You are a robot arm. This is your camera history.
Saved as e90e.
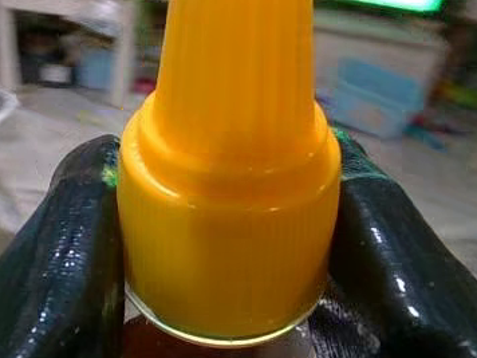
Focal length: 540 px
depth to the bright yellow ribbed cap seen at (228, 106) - 0.060 meters.
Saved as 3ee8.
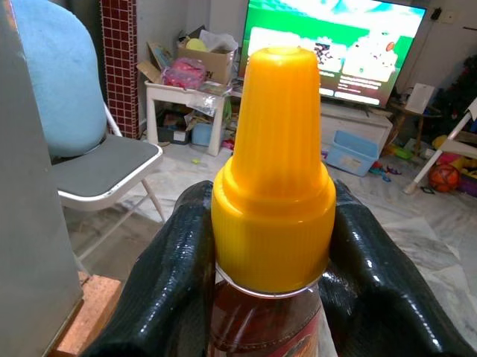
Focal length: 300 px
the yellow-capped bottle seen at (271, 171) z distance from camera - 0.060 meters.
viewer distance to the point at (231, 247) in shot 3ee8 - 0.068 meters.
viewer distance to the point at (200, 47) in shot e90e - 0.060 meters.
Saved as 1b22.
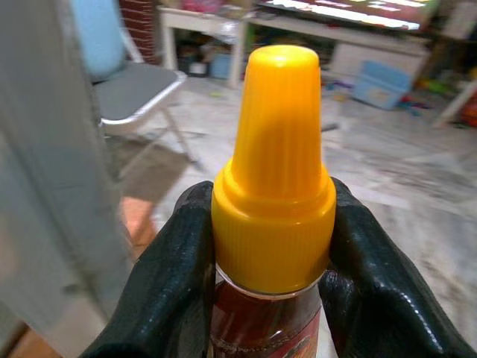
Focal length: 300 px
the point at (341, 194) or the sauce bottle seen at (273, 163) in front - The sauce bottle seen at (273, 163).
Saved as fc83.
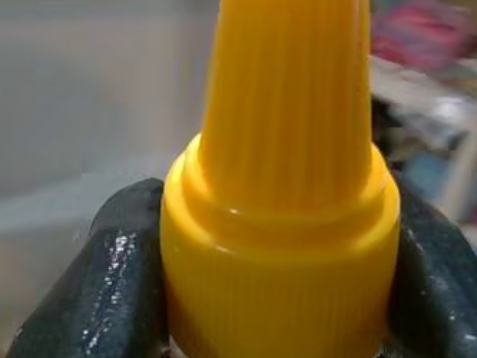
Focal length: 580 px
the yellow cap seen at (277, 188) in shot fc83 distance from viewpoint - 0.060 meters.
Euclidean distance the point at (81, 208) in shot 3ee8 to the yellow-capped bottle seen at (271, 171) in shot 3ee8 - 0.871 meters.
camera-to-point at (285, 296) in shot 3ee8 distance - 0.074 meters.
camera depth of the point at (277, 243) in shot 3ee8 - 0.064 meters.
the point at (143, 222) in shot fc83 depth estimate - 0.073 meters.
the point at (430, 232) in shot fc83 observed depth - 0.072 meters.
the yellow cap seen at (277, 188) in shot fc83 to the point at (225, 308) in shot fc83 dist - 0.016 meters.
